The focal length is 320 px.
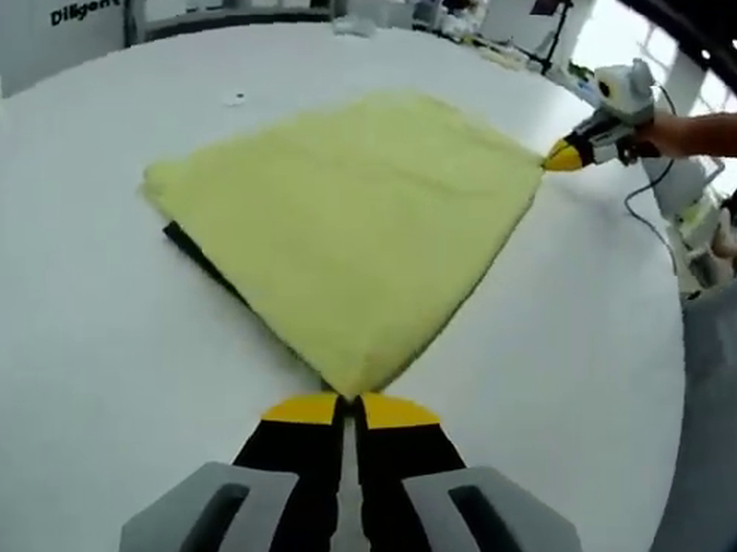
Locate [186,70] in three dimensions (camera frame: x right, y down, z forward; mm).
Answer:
(-283, -318, 354)

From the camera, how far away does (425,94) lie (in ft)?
1.429

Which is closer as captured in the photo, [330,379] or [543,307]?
[330,379]

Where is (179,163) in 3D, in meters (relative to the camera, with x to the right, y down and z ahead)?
(-0.148, -0.086, 0.204)

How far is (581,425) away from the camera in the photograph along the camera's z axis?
0.144 metres

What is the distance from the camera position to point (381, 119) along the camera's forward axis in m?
0.312

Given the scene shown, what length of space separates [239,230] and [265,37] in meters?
0.669

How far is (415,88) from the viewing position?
0.446m

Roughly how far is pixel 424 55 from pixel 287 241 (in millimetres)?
797

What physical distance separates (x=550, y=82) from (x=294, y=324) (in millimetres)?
1826

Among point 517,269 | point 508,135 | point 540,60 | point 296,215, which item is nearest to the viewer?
point 296,215

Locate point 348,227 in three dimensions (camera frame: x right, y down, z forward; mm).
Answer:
(-12, -30, 193)

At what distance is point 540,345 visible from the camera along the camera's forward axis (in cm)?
17.6

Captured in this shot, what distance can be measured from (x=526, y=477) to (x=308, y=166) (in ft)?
0.817

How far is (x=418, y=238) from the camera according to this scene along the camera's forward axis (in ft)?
0.665

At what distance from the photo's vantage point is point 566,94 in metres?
1.145

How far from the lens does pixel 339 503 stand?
4.13 inches

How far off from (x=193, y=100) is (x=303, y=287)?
0.300 m

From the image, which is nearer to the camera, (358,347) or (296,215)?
(358,347)

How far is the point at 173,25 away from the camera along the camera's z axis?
1352 millimetres

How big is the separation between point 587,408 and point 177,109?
0.459 metres

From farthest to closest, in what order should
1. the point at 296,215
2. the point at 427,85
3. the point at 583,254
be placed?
the point at 427,85 > the point at 583,254 > the point at 296,215

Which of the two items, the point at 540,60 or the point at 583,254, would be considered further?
the point at 540,60
